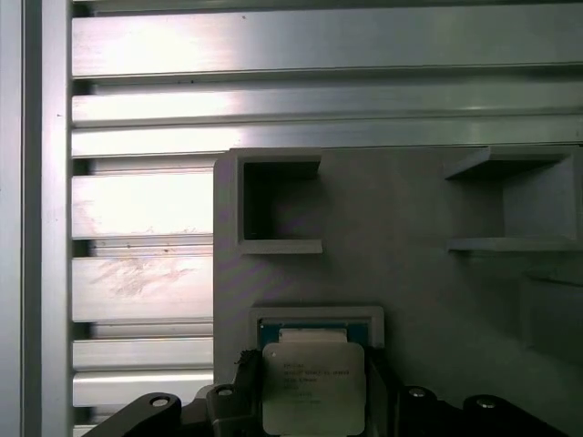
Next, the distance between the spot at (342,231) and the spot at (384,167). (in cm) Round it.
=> ~4 cm
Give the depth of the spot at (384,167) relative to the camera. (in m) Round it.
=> ~0.17 m
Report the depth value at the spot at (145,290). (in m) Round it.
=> ~0.17 m
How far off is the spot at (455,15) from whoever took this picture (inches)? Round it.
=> ~7 in
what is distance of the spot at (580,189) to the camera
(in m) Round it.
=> ~0.13 m
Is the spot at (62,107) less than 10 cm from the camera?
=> no
